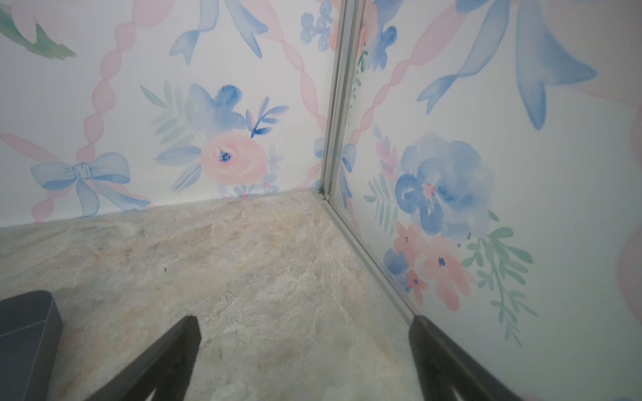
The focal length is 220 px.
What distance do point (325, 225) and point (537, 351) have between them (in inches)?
13.76

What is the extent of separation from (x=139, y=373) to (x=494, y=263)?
0.33m

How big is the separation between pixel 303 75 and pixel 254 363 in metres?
0.45

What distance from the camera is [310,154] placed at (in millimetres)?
537

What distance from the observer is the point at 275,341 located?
11.55 inches

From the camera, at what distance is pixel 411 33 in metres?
0.33

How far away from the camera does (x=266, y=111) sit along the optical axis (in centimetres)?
45.0

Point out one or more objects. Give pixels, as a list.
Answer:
- storage box (23, 322)

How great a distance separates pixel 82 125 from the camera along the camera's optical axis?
0.36 m

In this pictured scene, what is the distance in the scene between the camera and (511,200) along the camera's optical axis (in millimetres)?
239

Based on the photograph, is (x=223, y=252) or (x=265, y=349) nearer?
(x=265, y=349)

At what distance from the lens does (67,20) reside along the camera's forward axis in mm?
302

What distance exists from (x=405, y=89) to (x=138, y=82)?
422 mm

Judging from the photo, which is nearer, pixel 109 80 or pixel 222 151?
pixel 109 80

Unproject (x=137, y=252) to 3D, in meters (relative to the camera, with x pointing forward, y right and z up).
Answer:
(0.393, -0.296, -0.084)

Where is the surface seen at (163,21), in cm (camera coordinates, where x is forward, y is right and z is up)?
(33.4, -21.3, 24.8)

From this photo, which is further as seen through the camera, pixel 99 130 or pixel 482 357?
pixel 99 130

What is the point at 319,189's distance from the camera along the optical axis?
2.012 feet
